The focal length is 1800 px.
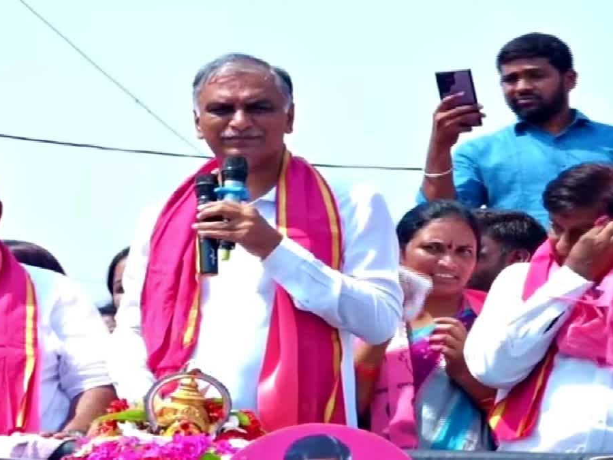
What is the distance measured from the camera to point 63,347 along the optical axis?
234 inches

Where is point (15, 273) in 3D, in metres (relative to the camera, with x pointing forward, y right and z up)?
(6.11, -0.99, -0.15)

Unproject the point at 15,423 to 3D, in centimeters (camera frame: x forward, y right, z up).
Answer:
(570, -93, -62)

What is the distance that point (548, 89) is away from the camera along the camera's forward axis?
746 cm

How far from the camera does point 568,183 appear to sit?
5578 mm

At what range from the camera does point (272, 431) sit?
5058 millimetres

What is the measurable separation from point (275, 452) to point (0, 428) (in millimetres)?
1589

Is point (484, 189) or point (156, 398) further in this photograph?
point (484, 189)

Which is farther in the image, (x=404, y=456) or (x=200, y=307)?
(x=200, y=307)

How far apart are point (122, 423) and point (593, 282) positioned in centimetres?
154

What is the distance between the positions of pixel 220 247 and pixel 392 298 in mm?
612

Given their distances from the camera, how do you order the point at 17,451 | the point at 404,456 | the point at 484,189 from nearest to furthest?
the point at 404,456, the point at 17,451, the point at 484,189

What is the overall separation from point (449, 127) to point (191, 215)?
1.68 m

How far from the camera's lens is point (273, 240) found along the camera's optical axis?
16.9 ft

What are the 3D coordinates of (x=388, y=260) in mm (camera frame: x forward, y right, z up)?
(5480, 250, -93)

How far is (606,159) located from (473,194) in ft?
1.83

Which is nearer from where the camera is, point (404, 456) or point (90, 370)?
point (404, 456)

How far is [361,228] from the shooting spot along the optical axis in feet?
18.2

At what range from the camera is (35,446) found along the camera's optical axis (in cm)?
534

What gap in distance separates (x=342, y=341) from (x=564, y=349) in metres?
0.67

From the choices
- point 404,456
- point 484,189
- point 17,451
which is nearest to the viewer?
point 404,456

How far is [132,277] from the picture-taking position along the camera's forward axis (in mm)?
5653

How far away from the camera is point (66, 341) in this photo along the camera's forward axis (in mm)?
5958
